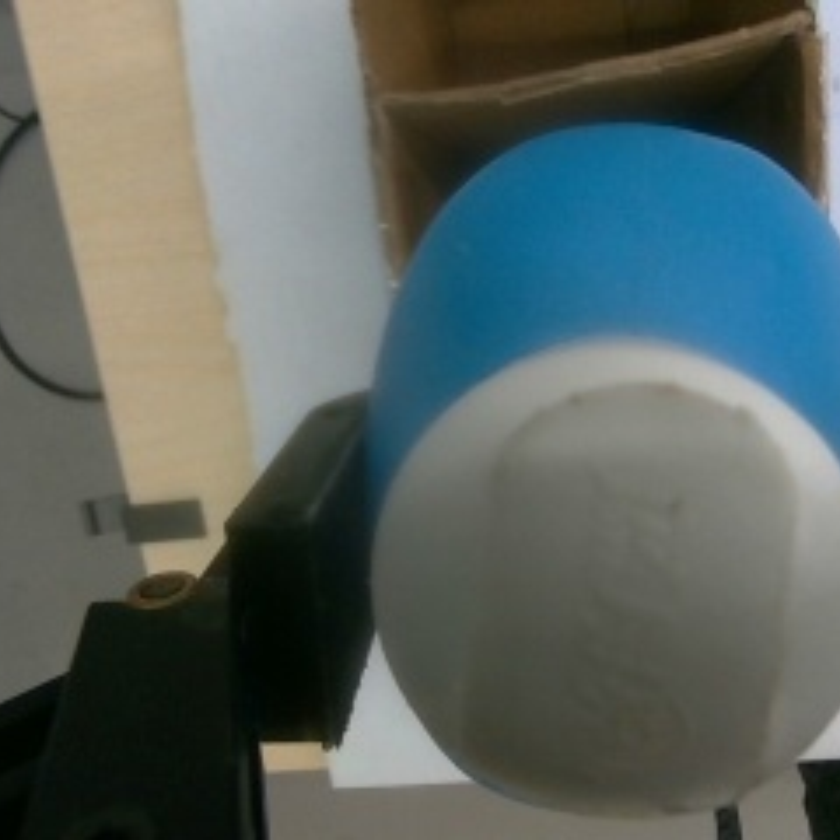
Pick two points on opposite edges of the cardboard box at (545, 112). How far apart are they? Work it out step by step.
True span ≈ 9.7 cm
Opposite edges: (374, 137), (821, 74)
Span in the image = √((821 − 374)² + (137 − 74)²) = 451 px
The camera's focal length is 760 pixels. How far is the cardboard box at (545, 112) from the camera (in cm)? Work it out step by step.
Distance = focal length × true span ÷ span in the image = 760 × 9.7 ÷ 451 = 16.3 cm
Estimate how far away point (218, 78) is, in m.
0.336
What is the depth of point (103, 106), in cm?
35.2
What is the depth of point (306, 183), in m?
0.340
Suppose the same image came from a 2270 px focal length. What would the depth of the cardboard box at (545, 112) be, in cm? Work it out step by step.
Distance = focal length × true span ÷ span in the image = 2270 × 9.7 ÷ 451 = 48.8 cm
